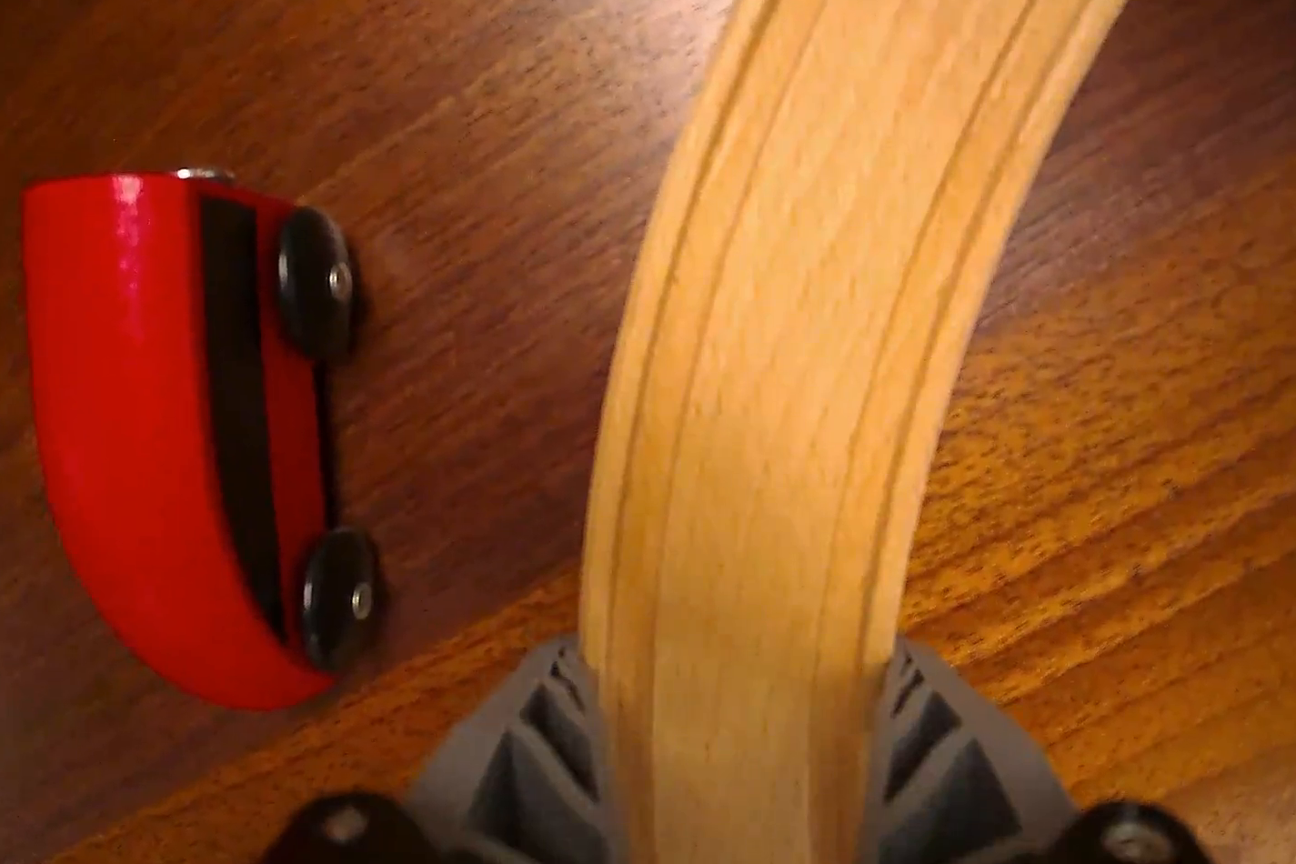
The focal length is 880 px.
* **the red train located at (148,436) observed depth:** 8.8 cm.
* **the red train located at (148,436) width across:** 3.6 cm.
